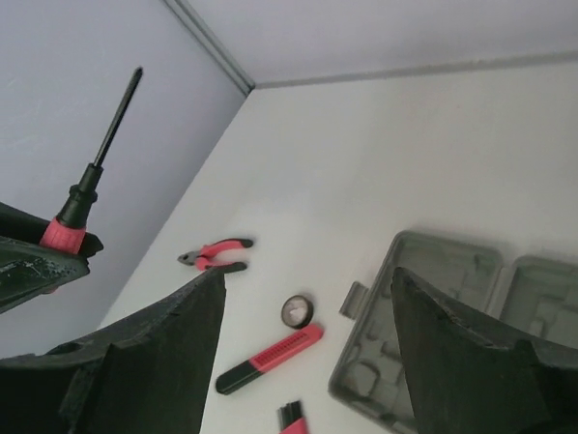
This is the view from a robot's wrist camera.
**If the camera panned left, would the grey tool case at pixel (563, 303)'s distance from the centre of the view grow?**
yes

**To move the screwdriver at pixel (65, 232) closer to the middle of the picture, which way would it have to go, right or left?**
right

